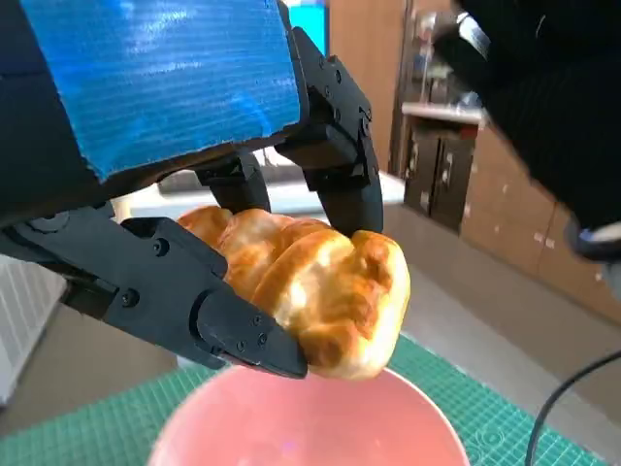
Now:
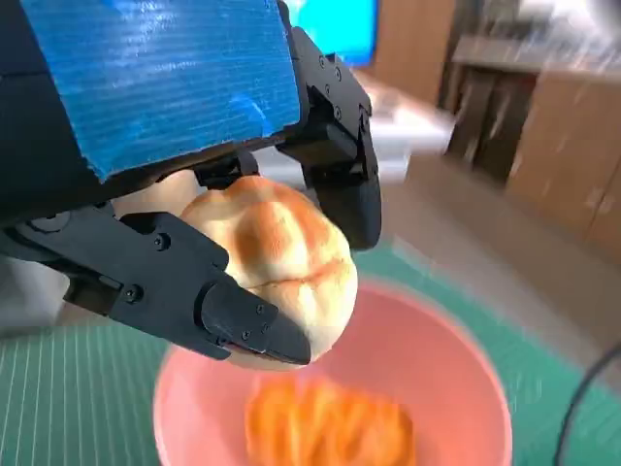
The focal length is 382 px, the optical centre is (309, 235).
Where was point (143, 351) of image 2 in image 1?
[138, 432]
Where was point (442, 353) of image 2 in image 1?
[416, 411]
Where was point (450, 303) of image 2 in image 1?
[419, 357]
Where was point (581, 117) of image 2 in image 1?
[519, 164]
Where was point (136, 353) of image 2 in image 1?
[132, 434]
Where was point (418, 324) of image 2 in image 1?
[393, 386]
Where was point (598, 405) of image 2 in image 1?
[551, 441]
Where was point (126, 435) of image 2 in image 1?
out of view
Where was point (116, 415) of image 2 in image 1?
out of view
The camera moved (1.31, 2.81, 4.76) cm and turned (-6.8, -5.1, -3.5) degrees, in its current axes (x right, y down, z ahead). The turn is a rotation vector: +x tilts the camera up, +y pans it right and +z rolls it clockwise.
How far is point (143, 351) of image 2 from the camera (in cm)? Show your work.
Match in image 1: (138, 432)
Lens distortion: small
Corrected for the turn = (138, 432) rotated by (6.8, 5.1, 3.5) degrees = (175, 363)
Disparity in x = 175 - 143 = 32 px
Pixels from centre = 175 - 309 = -134 px
Depth = (focal length * move right - pixels from centre * move ahead) / disparity = (382 * 1.31 - (-134) * 4.76) / 32 = (500.42 - (-637.84)) / 32 = 1138.26 / 32 = 35.6 cm
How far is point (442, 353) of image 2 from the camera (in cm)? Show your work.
Match in image 1: (416, 411)
Lens distortion: small
Corrected for the turn = (416, 411) rotated by (6.8, 5.1, 3.5) degrees = (438, 370)
Disparity in y = 370 - 353 = 17 px
Pixels from centre = 370 - 235 = 135 px
Depth = (focal length * move down - pixels from centre * move ahead) / disparity = (382 * 2.81 - 135 * 4.76) / 17 = (1073.42 - 642.6) / 17 = 430.82 / 17 = 25.3 cm
